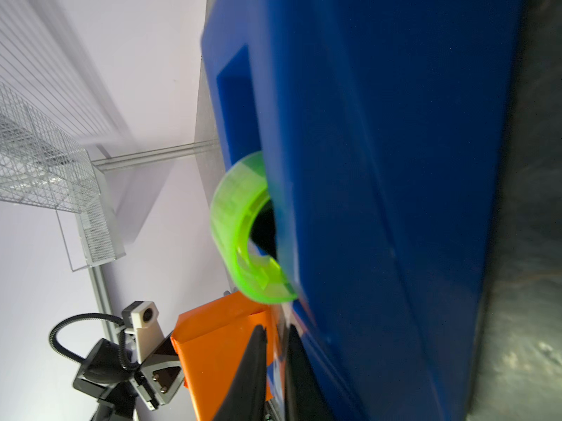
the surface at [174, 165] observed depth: 83.7 centimetres
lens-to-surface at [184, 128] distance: 69.4 centimetres
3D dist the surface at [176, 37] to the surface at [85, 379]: 53.2 centimetres
